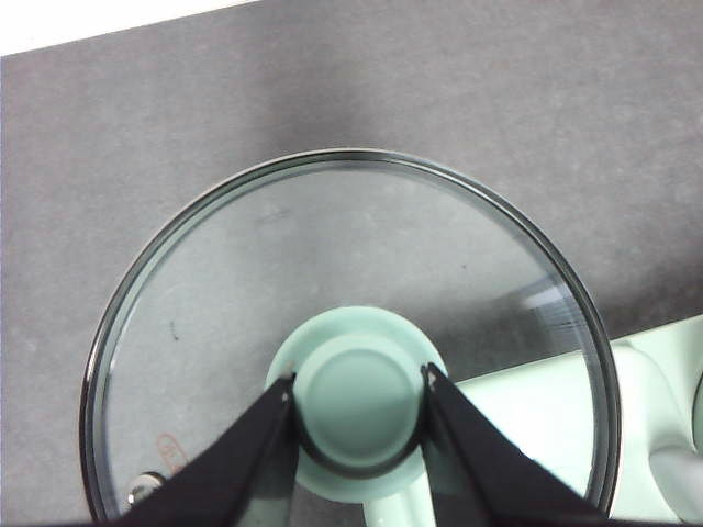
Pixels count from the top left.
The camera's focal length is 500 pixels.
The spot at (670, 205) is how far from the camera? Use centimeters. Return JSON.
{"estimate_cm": 41.2}

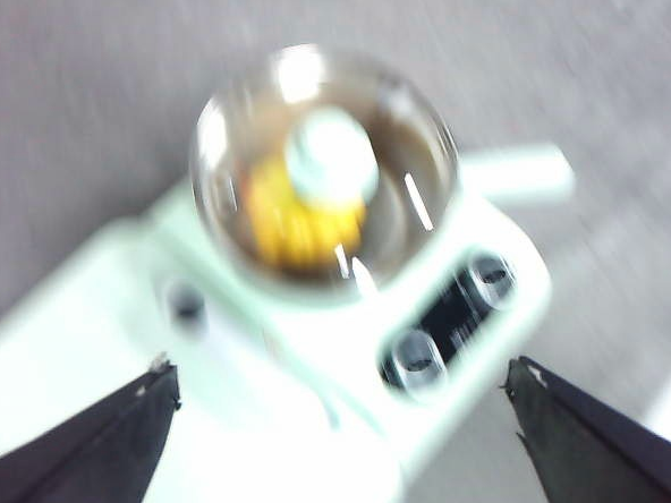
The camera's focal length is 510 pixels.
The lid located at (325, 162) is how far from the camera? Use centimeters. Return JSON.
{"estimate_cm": 26.3}

